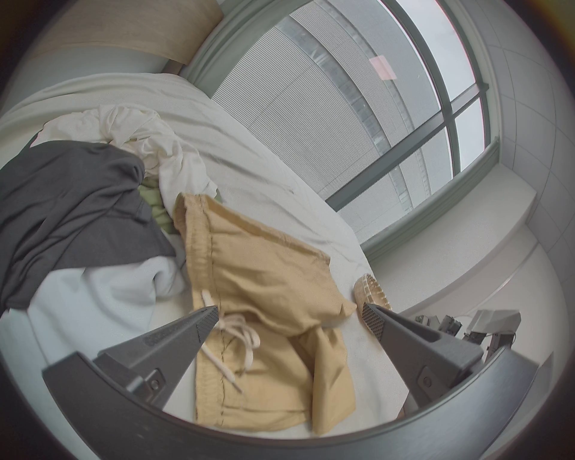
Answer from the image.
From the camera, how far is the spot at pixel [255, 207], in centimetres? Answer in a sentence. From the lens, the spot at pixel [255, 207] is about 39.8 centimetres away.
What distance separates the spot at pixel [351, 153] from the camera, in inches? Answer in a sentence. The spot at pixel [351, 153] appears at a camera distance of 47.1 inches.
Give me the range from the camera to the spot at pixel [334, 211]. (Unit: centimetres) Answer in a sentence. The spot at pixel [334, 211] is at a depth of 139.8 centimetres.
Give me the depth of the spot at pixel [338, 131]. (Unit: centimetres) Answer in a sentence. Measured from the camera, the spot at pixel [338, 131] is 106.4 centimetres away.
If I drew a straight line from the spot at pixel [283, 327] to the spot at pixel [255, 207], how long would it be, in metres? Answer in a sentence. In the real scene, the spot at pixel [283, 327] and the spot at pixel [255, 207] are separated by 0.300 metres, point to point.
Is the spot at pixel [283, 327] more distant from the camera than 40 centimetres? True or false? False.
